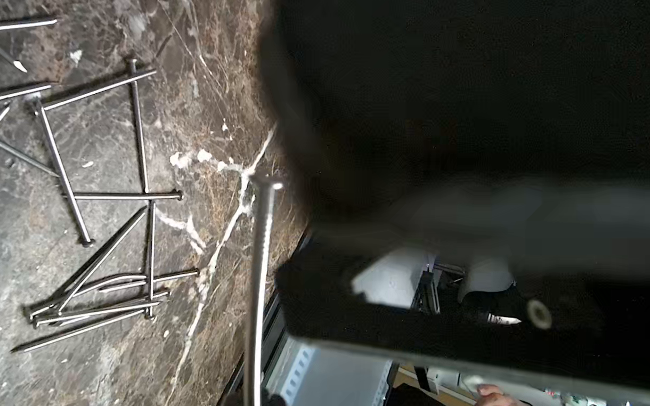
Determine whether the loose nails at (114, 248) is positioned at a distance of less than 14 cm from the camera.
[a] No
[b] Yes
a
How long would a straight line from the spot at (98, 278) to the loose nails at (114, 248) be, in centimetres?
1.8 cm
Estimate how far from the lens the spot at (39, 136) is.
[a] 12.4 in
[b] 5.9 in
b
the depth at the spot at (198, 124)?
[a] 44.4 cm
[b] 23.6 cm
b
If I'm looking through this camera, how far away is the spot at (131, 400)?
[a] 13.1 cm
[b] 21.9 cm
b
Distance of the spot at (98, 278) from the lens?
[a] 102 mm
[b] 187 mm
b
